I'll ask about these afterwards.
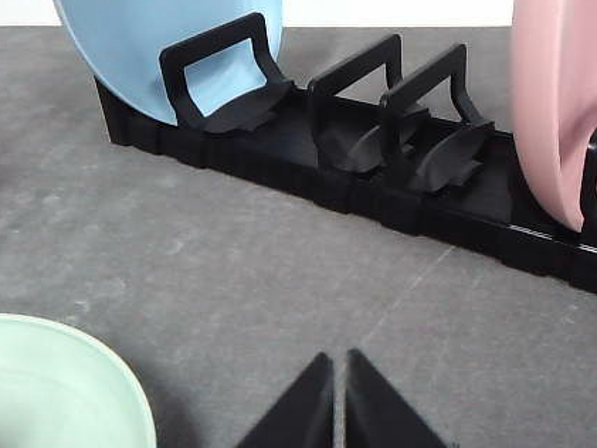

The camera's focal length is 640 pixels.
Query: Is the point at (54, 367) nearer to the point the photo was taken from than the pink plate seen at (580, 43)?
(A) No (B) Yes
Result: (B)
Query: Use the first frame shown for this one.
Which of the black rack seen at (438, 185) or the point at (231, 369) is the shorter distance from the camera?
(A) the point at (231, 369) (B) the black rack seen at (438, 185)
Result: (A)
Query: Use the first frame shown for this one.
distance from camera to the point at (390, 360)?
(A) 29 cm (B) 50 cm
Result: (A)
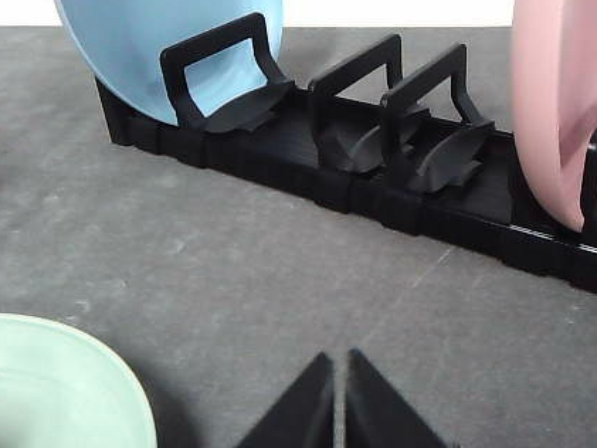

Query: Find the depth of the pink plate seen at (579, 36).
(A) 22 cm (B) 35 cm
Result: (B)
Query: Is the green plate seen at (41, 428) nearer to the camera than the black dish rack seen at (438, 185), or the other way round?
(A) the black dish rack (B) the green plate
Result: (B)
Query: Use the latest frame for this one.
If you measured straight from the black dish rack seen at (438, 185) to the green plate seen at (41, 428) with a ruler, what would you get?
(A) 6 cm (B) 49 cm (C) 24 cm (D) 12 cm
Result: (C)
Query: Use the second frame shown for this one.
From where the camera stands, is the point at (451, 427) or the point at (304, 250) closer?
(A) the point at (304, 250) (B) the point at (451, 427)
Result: (B)
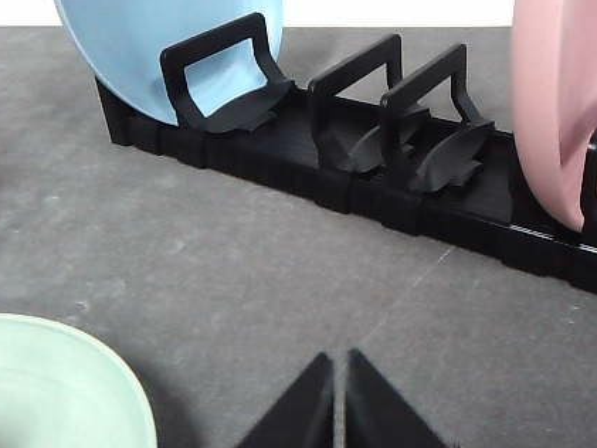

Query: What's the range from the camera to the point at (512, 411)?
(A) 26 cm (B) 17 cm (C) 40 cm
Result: (A)
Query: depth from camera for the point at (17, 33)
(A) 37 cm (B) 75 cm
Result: (B)
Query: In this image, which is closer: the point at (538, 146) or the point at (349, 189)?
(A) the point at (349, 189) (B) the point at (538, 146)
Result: (B)
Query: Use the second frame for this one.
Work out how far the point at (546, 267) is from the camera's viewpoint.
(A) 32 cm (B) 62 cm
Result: (A)
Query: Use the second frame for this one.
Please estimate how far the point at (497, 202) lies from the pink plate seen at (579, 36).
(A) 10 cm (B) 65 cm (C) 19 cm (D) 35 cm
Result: (A)
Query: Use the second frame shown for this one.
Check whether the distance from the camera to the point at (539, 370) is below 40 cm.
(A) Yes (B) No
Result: (A)
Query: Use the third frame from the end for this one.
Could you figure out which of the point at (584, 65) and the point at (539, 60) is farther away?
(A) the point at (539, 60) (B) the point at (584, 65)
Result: (B)
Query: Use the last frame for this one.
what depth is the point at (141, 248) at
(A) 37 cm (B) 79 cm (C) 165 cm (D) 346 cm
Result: (A)
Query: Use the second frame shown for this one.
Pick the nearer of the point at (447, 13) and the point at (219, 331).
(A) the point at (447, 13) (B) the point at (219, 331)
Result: (B)
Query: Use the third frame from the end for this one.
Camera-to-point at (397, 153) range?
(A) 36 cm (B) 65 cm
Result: (A)
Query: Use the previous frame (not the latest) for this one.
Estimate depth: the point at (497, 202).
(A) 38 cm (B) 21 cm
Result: (A)
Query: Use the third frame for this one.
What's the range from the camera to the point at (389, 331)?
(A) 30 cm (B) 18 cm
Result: (A)
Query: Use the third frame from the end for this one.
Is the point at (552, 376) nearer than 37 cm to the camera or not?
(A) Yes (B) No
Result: (A)
